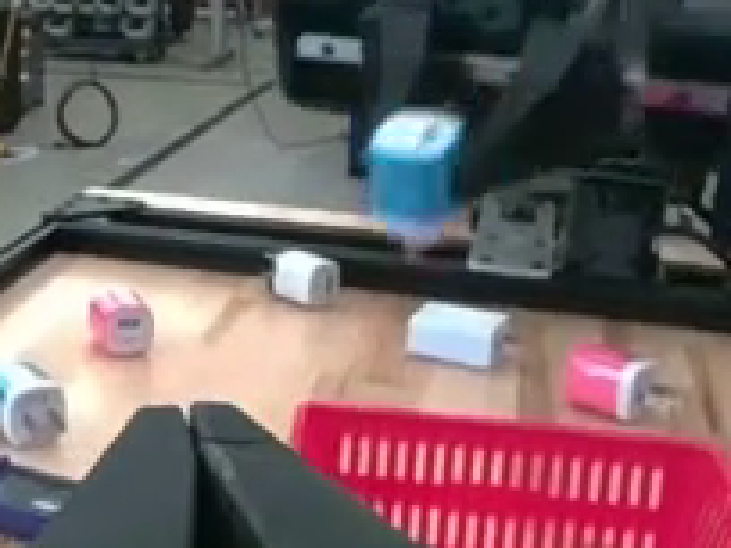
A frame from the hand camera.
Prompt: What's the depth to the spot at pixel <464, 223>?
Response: 87.2 cm.

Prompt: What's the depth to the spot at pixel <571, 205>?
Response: 77.7 cm.

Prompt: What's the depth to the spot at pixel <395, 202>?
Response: 42.0 cm.

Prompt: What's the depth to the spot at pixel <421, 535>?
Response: 47.4 cm.

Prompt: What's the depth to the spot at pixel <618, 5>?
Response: 48.2 cm.

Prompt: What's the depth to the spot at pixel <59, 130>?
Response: 446.1 cm.

